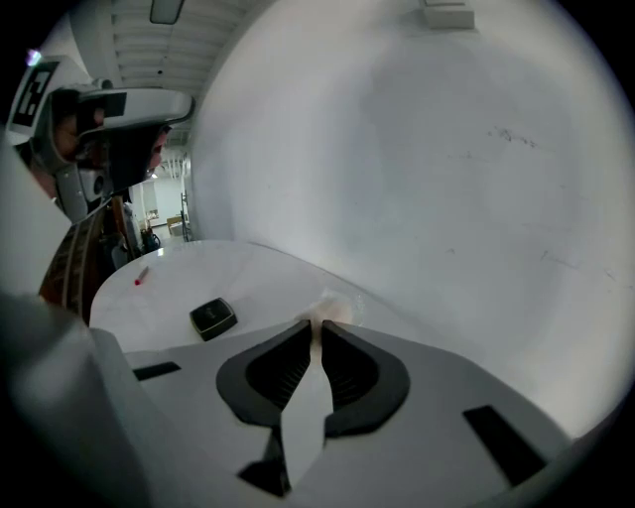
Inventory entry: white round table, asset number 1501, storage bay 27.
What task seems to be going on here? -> A gripper seems to be handling a pale, see-through item at a white table.
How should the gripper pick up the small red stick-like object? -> Grip gently across its middle.
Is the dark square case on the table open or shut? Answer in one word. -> Shut
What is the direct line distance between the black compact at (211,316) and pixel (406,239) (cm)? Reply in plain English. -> A straight line from the black compact at (211,316) to pixel (406,239) would be 34.8 cm long.
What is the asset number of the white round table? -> The asset number of the white round table is 1501.
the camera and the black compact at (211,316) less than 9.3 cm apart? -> no
